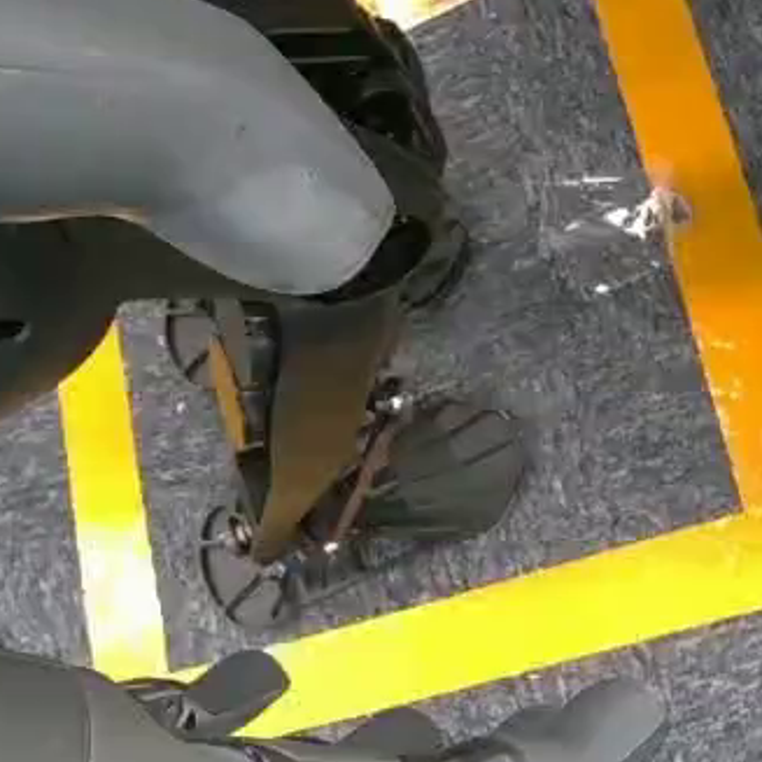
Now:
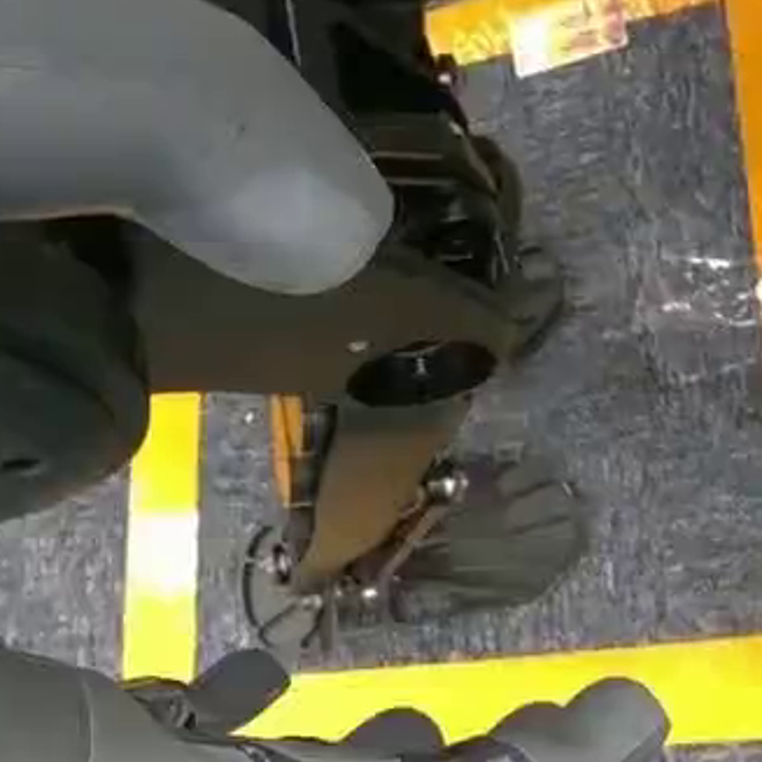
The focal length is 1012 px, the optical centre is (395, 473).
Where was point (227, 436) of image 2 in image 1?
[161, 431]
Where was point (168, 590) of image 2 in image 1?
[128, 590]
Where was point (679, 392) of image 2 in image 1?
[595, 306]
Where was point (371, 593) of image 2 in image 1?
[332, 547]
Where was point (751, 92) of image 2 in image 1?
[613, 16]
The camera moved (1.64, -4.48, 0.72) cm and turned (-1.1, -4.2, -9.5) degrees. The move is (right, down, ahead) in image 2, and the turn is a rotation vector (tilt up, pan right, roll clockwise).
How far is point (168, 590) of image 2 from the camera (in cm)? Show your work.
Match in image 1: (128, 590)
Lens distortion: small
Corrected for the turn = (128, 590) rotated by (1.1, 4.2, 9.5) degrees = (192, 530)
Shift in y = 530 - 590 = -60 px
Pixels from centre = 530 - 473 = 57 px
Depth = (focal length * move down - pixels from centre * move ahead) / shift = (1012 * (-4.48) - 57 * 0.72) / (-60) = (-4533.76 - 41.04) / (-60) = -4574.8 / (-60) = 76.2 cm
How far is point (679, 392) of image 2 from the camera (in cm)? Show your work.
Match in image 1: (595, 306)
Lens distortion: small
Corrected for the turn = (595, 306) rotated by (1.1, 4.2, 9.5) degrees = (701, 325)
Shift in y = 325 - 392 = -67 px
Pixels from centre = 325 - 473 = -148 px
Depth = (focal length * move down - pixels from centre * move ahead) / shift = (1012 * (-4.48) - (-148) * 0.72) / (-67) = (-4533.76 - (-106.56)) / (-67) = -4427.2 / (-67) = 66.1 cm
